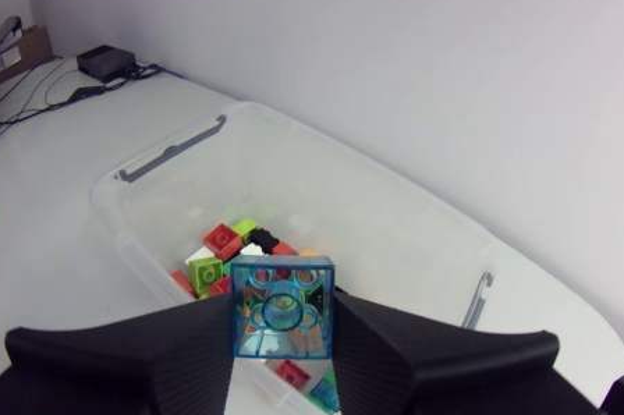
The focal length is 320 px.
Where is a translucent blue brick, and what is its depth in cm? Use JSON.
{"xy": [282, 284], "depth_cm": 9.8}
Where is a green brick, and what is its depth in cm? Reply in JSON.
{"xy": [245, 226], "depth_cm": 38.2}
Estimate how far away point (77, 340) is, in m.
0.044
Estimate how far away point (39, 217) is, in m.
0.407
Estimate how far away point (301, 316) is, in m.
0.097
